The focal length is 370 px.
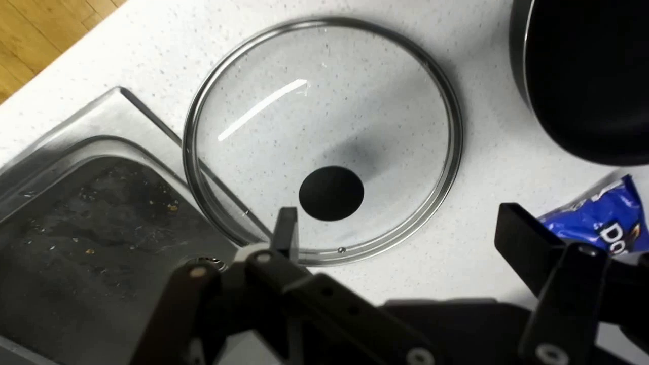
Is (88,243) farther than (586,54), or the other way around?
(88,243)

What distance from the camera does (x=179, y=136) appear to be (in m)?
0.360

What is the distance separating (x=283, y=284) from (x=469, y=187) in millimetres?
368

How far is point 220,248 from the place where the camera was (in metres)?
0.618

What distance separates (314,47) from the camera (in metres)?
0.324

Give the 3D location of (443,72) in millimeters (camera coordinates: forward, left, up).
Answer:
(346, -108, 99)

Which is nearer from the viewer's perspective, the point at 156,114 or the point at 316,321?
the point at 316,321

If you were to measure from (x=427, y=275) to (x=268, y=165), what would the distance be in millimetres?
266

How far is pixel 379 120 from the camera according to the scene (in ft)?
1.204

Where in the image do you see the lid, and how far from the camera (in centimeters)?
(329, 111), 35.8 centimeters

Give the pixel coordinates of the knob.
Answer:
(332, 194)

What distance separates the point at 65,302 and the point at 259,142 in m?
0.488

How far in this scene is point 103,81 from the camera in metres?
0.326

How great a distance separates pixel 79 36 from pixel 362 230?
1.119m

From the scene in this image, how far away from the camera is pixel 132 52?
1.032 feet

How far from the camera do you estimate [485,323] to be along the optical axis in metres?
0.087

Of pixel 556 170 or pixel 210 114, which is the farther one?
pixel 556 170

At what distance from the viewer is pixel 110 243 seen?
0.588m

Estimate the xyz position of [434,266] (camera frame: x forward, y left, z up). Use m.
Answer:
(0.488, -0.140, -0.116)
